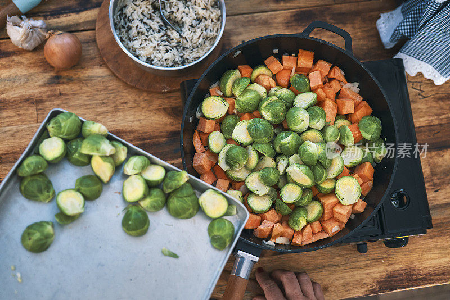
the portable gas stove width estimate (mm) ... 372
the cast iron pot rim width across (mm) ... 295
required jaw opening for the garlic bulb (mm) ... 48
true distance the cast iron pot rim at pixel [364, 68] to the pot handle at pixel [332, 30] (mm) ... 73
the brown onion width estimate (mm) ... 59
